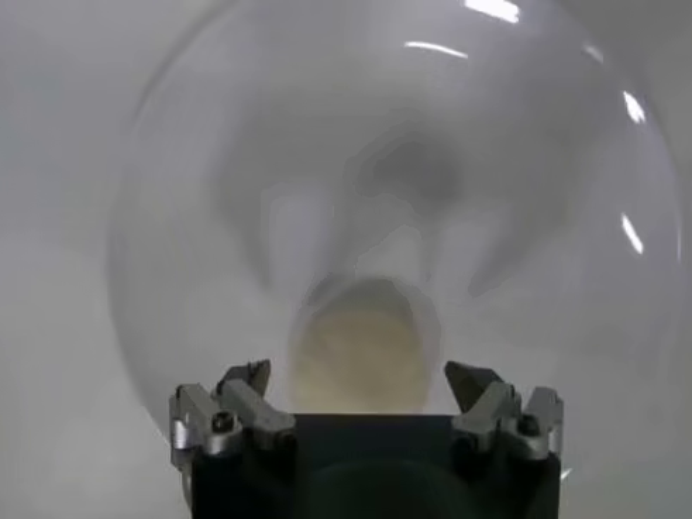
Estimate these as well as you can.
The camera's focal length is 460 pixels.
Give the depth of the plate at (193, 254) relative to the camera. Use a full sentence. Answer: In this image, the depth of the plate at (193, 254) is roughly 10.1 inches.
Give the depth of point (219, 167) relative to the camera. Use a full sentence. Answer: In this image, the depth of point (219, 167) is roughly 9.8 inches.
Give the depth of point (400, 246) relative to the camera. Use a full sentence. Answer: In this image, the depth of point (400, 246) is roughly 10.6 inches.
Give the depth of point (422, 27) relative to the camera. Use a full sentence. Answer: In this image, the depth of point (422, 27) is roughly 9.8 inches.
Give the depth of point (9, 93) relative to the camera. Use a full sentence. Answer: In this image, the depth of point (9, 93) is roughly 9.8 inches.
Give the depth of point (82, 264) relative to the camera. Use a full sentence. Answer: In this image, the depth of point (82, 264) is roughly 10.3 inches.
